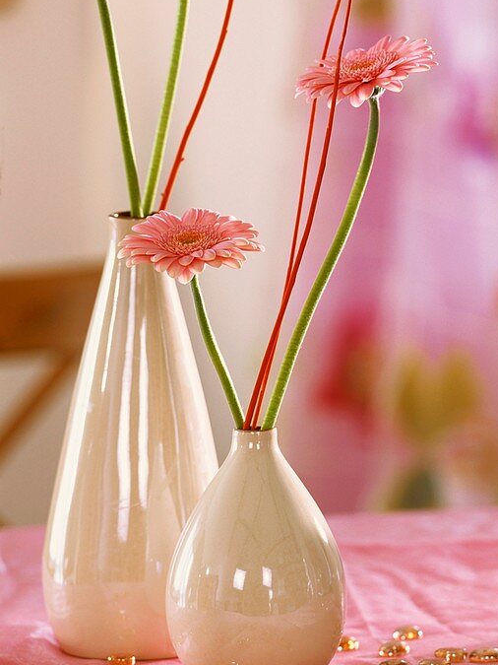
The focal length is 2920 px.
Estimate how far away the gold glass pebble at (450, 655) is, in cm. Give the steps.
Opposite edges: (434, 655), (467, 656)
Physical size ≈ 2.0 cm
Size in the image = √((467 - 434)² + (656 - 655)²) = 33 px
Depth = focal length · physical size / size in the image = 2920 · 2.0 / 33 = 177.0 cm
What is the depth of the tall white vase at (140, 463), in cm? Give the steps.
Opposite edges: (168, 276), (89, 659)
Physical size ≈ 24.0 cm
Size in the image = √((168 - 89)² + (659 - 276)²) = 391 px
Depth = focal length · physical size / size in the image = 2920 · 24.0 / 391 = 179.2 cm
